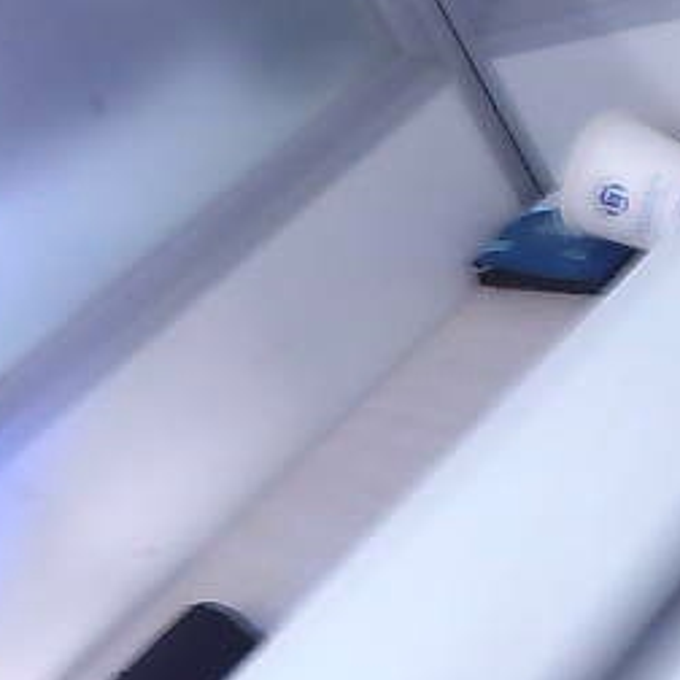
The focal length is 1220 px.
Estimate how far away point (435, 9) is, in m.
0.798
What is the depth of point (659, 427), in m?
0.509
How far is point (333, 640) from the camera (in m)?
0.516
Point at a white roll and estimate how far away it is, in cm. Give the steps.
Pixel: (635, 179)
Edge pixels: (606, 236), (659, 133)
Span in the image = sqrt((659 - 606)**2 + (236 - 133)**2) = 116 px
Real span ~ 6.5 cm
Depth = focal length * real span / span in the image = 1220 * 6.5 / 116 = 68.4 cm
